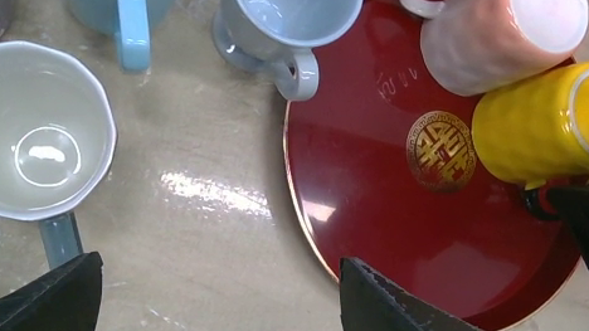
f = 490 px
If someone slid the red plate @ <393, 191> over to the pink mug @ <516, 16>, would it travel up or down in the frame?
Up.
On the screen, which way vertically is the red plate @ <393, 191> from the yellow mug @ <563, 122>? Up or down?
Down.
Horizontal direction for moving the red plate @ <393, 191> to the yellow mug @ <563, 122>? (left/right)
Right.
which direction does the pink mug @ <516, 16> have to move sideways to be centered in the pic?
Left.
